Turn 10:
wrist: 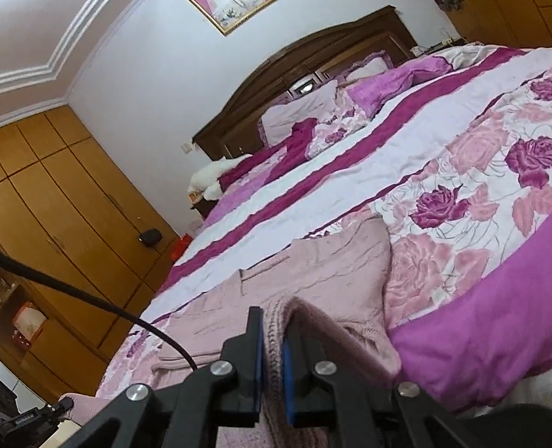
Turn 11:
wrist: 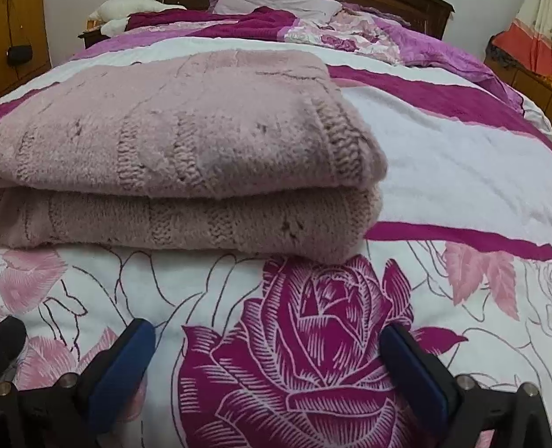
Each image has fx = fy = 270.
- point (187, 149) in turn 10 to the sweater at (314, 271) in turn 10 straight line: 2.29 m.
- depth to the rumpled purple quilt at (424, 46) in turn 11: 0.45 m.
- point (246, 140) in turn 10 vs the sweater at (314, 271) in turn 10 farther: Point (246, 140) in turn 10.
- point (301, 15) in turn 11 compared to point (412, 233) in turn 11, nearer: Point (412, 233) in turn 11.
